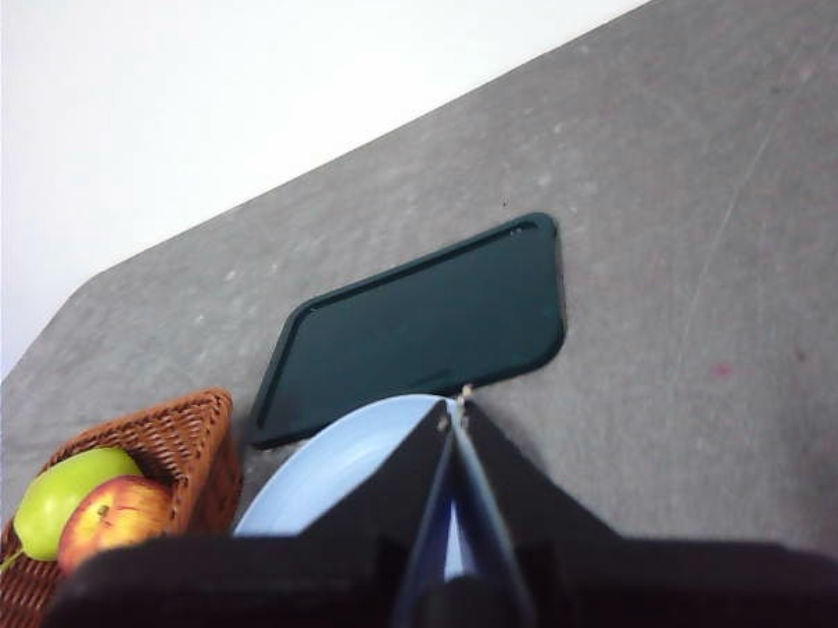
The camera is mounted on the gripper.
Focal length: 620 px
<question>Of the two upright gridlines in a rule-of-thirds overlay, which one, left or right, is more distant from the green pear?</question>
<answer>right</answer>
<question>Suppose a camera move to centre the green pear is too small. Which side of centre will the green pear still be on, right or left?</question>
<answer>left</answer>
